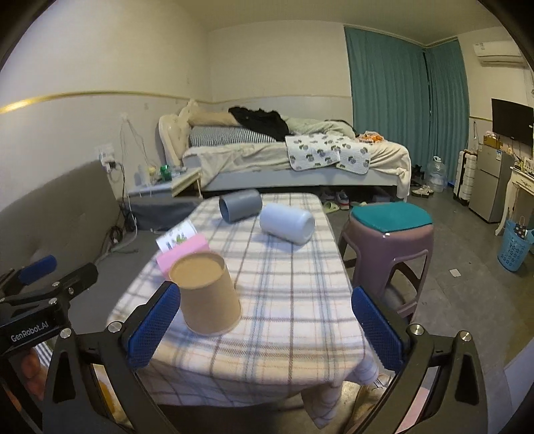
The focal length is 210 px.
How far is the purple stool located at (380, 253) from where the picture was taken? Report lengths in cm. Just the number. 52.7
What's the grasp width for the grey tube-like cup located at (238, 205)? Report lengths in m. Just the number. 0.072
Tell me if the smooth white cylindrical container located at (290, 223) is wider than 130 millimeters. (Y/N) N
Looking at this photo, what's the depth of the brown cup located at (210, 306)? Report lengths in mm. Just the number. 222
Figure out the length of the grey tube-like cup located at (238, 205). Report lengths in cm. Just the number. 11.8
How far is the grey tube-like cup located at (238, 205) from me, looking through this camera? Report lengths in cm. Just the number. 51.8
